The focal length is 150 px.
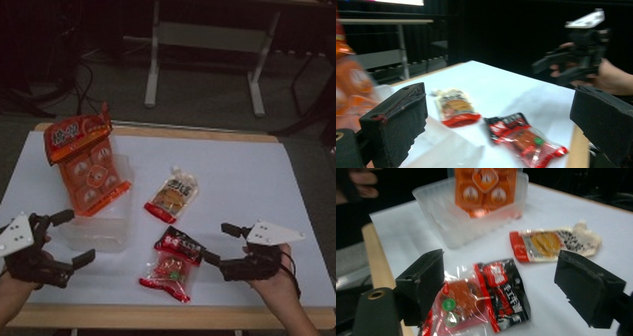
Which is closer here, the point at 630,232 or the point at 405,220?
the point at 630,232

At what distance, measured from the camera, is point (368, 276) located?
1.157m

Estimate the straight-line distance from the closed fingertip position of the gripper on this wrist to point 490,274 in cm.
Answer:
13.5

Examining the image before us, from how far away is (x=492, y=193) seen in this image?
36.7 cm

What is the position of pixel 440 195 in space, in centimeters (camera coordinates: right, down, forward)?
(-10.7, -13.8, 37.4)

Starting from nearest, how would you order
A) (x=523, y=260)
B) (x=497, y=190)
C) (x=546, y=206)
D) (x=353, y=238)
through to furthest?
1. (x=523, y=260)
2. (x=497, y=190)
3. (x=546, y=206)
4. (x=353, y=238)

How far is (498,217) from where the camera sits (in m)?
0.331

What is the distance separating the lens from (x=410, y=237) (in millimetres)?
362

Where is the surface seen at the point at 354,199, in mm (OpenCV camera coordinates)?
(-236, -96, 276)

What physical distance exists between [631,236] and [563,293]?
213 millimetres

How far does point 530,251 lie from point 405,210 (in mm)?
408

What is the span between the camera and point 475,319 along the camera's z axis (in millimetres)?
195

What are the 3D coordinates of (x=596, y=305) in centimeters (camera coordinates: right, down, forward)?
(4.7, 2.3, 6.4)

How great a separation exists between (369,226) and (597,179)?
2.175 m

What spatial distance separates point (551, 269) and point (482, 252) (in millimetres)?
128

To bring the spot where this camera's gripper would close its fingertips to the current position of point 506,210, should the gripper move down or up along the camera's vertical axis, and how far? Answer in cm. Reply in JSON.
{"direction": "up", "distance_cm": 9.7}

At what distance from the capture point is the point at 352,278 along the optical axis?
1150mm

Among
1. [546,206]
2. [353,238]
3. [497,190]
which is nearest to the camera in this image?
[497,190]

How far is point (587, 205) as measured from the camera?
402 millimetres

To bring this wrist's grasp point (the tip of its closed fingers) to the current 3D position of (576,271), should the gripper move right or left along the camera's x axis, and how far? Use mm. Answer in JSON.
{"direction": "right", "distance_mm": 36}

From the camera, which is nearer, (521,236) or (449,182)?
(521,236)

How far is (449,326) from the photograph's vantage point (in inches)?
7.43

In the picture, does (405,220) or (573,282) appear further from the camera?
(405,220)

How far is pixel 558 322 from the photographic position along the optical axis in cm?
19.4

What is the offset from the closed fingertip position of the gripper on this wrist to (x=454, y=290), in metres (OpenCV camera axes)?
(-0.051, 0.049, 0.103)

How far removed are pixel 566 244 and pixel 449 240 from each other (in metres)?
0.221
